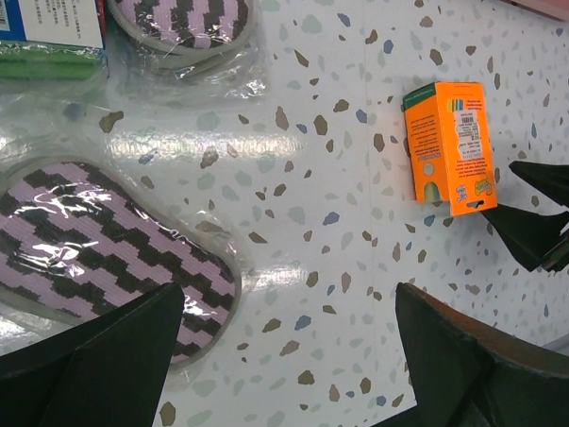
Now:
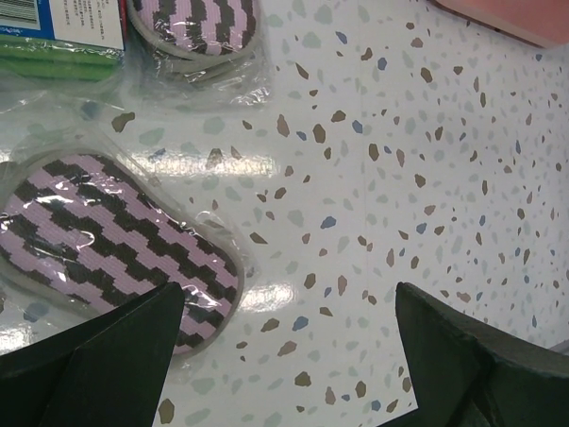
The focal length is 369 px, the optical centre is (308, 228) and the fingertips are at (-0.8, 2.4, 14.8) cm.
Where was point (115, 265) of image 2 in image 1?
[104, 277]
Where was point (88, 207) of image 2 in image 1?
[73, 219]
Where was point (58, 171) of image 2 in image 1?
[40, 182]
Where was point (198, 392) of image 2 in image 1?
[199, 395]
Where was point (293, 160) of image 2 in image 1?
[294, 154]
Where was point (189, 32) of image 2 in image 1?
[174, 25]
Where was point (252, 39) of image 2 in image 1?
[244, 28]
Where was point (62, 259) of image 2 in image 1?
[49, 273]
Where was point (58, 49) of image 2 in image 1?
[31, 51]
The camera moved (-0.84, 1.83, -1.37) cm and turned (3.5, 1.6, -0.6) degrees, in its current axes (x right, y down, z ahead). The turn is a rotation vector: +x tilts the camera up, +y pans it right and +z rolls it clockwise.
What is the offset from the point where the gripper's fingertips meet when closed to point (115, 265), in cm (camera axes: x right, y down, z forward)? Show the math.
In image 1: (104, 277)
Lens distortion: small
Corrected for the turn = (104, 277) rotated by (-3.5, -1.6, 0.6) degrees = (88, 299)
Parallax in y = 299 − 265 = 34 px
Pixels from centre = 299 − 228 = 71 px
Depth = (focal length × move down − pixels from centre × move ahead) ÷ parallax = (369 × 1.83 − 71 × (-1.37)) ÷ 34 = (675.27 − (-97.27)) ÷ 34 = 772.54 ÷ 34 = 22.7 cm
Right of the camera = (x − centre x) × depth ÷ focal length = (115 − 308) × 22.7 ÷ 369 = -11.9 cm
Down from the camera = (y − centre y) × depth ÷ focal length = (265 − 228) × 22.7 ÷ 369 = 2.3 cm
From the fingertips = (right, down, depth) − fingertips = (-11.9, 2.3, 22.7) − (-0.8, 2.4, 14.8) = (-11.1, -0.1, 7.9) cm
Would closing now pinch that exact spot? no
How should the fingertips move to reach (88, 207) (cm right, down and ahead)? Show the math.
In image 1: (73, 219)
Lens distortion: small
Corrected for the turn = (73, 219) rotated by (-3.5, -1.6, 0.6) degrees = (58, 239)
Parallax in y = 239 − 207 = 32 px
Pixels from centre = 239 − 228 = 11 px
Depth = (focal length × move down − pixels from centre × move ahead) ÷ parallax = (369 × 1.83 − 11 × (-1.37)) ÷ 32 = (675.27 − (-15.07)) ÷ 32 = 690.34 ÷ 32 = 21.6 cm
Right of the camera = (x − centre x) × depth ÷ focal length = (88 − 308) × 21.6 ÷ 369 = -12.9 cm
Down from the camera = (y − centre y) × depth ÷ focal length = (207 − 228) × 21.6 ÷ 369 = -1.2 cm
From the fingertips = (right, down, depth) − fingertips = (-12.9, -1.2, 21.6) − (-0.8, 2.4, 14.8) = (-12.1, -3.6, 6.8) cm
Would closing now pinch that exact spot? no
